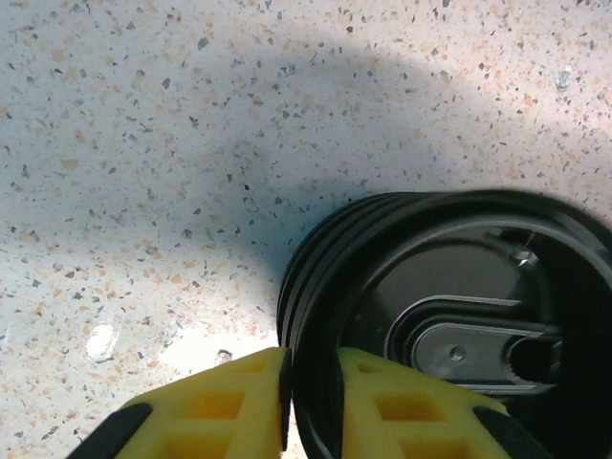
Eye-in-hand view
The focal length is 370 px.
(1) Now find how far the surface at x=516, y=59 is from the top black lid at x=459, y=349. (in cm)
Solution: Just about 12.5 centimetres.
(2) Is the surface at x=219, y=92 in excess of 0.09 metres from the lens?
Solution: Yes
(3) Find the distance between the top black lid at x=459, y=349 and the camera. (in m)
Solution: 0.104 metres.
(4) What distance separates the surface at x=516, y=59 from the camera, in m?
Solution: Looks like 0.154 metres.
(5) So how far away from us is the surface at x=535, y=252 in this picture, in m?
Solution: Depth: 0.093 metres.
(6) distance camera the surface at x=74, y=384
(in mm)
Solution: 138 millimetres.
